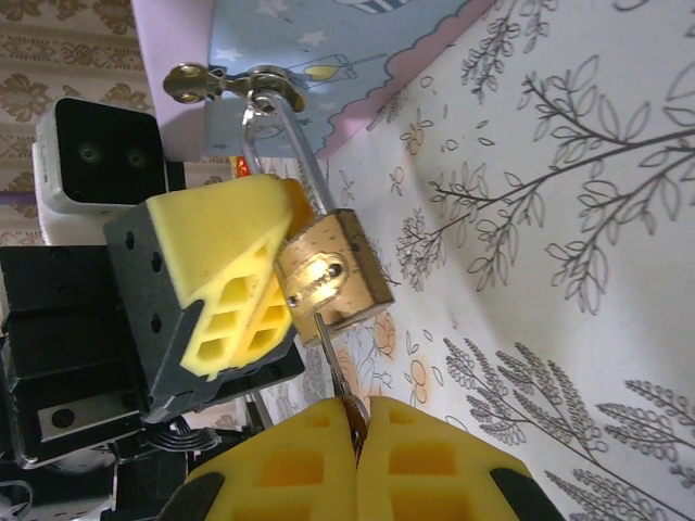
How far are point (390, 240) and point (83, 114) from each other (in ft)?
0.422

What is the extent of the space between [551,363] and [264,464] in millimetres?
57

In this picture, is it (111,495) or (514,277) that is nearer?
(514,277)

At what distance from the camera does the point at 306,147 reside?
117 millimetres

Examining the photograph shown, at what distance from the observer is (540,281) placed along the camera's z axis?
0.086 metres

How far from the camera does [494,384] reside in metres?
0.100

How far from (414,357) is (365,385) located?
0.161 ft

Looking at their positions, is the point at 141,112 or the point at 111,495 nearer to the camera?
the point at 141,112

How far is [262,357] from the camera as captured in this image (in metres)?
0.150

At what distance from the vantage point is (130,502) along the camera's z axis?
0.369 m

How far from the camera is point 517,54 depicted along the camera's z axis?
0.088m

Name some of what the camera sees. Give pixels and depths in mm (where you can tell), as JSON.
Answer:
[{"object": "pale blue tin", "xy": [358, 33], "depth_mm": 103}, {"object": "thin dark key", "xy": [331, 353]}]

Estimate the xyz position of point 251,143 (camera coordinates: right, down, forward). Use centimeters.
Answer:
(-3.0, -3.5, 12.6)

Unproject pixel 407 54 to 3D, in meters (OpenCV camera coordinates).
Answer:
(0.015, -0.056, 0.114)

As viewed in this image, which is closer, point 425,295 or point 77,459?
point 425,295

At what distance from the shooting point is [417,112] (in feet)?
0.419

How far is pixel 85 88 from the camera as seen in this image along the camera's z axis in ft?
2.118

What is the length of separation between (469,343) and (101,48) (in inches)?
30.16
